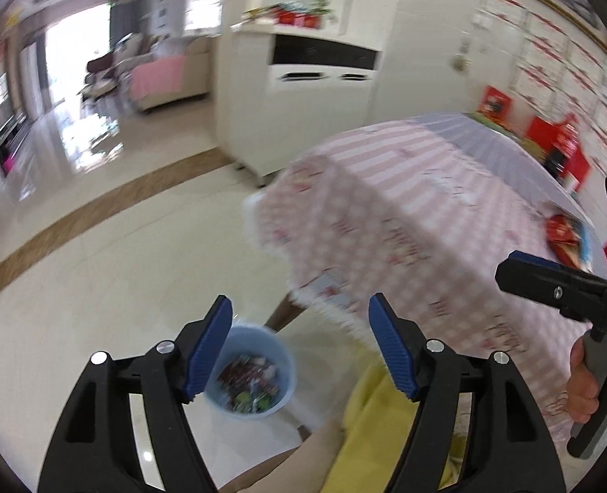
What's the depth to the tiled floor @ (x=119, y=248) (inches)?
36.3 inches
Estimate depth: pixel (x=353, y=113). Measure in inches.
56.1 inches
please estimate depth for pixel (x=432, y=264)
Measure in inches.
8.1 inches
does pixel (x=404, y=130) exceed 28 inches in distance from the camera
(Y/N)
N
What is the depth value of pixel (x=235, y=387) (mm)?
660 millimetres
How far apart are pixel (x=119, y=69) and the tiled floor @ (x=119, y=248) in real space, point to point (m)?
3.167 metres
